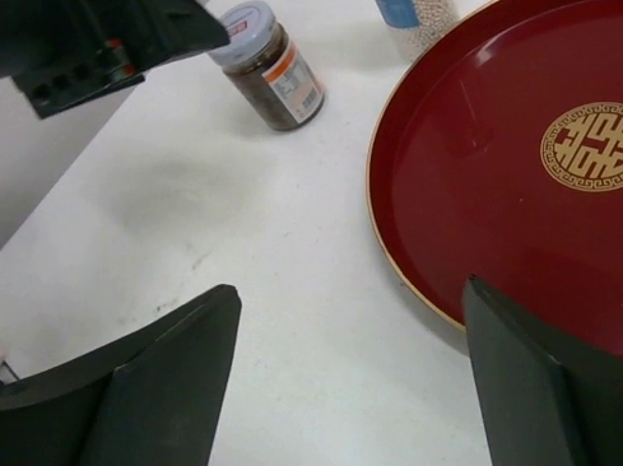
### Distance from the jar at (264, 64) to the red plate at (572, 153)? Tell me briefly.
Looks like 23.7 cm.

### Not the length, the width: how wide is the jar at (264, 64)? Tell me briefly.
5.8 cm, roughly.

### Which is nearest the camera out of the jar at (264, 64) and the red plate at (572, 153)? Answer in a sentence.
The red plate is closest.

